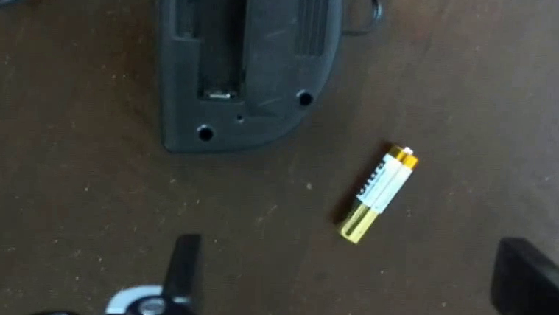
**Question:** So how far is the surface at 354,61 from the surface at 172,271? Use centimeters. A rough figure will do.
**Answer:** The vector from the surface at 354,61 to the surface at 172,271 has a length of 15 cm.

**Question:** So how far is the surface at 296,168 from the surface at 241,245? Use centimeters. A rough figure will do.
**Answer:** The vector from the surface at 296,168 to the surface at 241,245 has a length of 5 cm.

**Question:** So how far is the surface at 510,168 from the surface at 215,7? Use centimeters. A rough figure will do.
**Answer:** The vector from the surface at 510,168 to the surface at 215,7 has a length of 17 cm.

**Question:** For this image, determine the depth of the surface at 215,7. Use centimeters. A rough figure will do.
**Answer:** The camera sees the surface at 215,7 at a depth of 20 cm.

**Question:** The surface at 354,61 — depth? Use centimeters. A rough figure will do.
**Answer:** From where the picture was taken, the surface at 354,61 is about 25 cm away.

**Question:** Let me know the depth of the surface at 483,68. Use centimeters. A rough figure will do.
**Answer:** The distance from the camera to the surface at 483,68 is 26 cm.

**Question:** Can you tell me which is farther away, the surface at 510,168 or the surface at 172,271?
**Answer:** Of the surface at 510,168 and the surface at 172,271, the camera is farther from the surface at 510,168.

